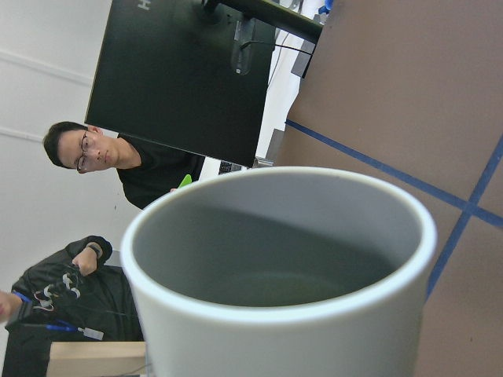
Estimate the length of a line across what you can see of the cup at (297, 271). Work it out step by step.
Actual size ≈ 7.8 cm
Edges: (125, 271), (427, 271)
Apparent size = 427 − 125 = 302 px
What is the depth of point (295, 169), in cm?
13.9
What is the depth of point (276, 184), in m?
0.141
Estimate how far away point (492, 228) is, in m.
0.337
